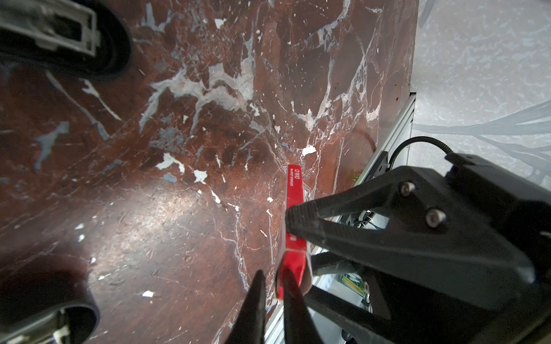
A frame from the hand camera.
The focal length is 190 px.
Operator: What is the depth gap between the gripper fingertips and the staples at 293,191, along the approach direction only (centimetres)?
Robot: 3.5 centimetres along the approach axis.
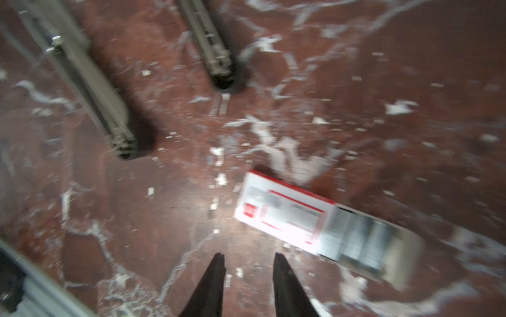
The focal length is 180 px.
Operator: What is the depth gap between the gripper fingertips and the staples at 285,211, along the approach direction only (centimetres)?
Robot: 4.5 centimetres along the approach axis.
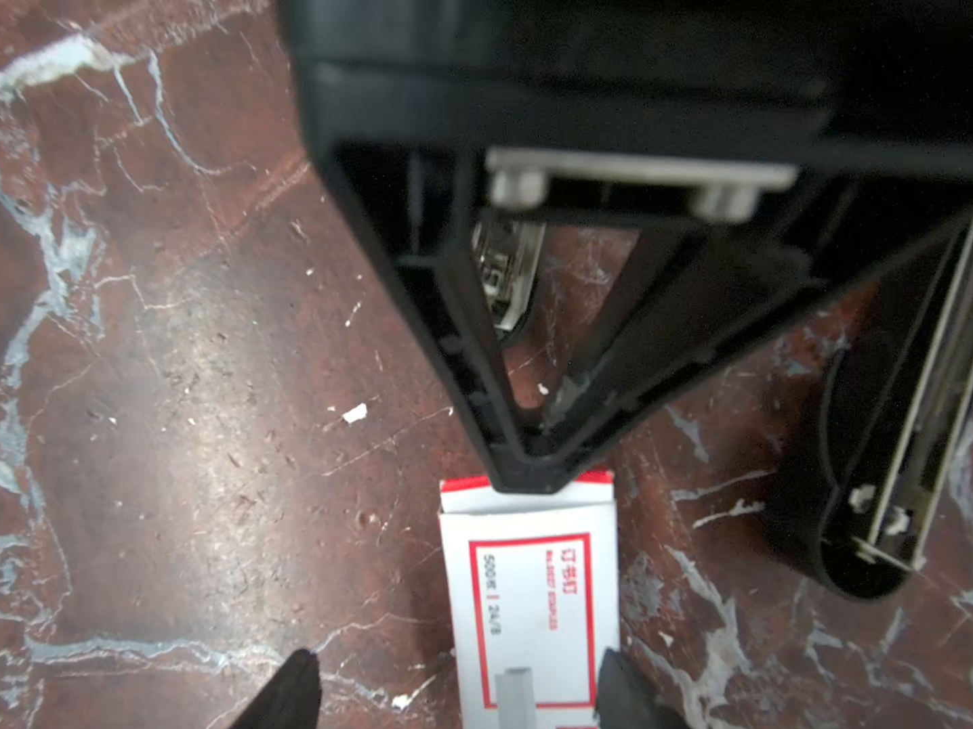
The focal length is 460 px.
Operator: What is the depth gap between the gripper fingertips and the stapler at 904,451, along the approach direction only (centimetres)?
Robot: 3.8 centimetres along the approach axis.
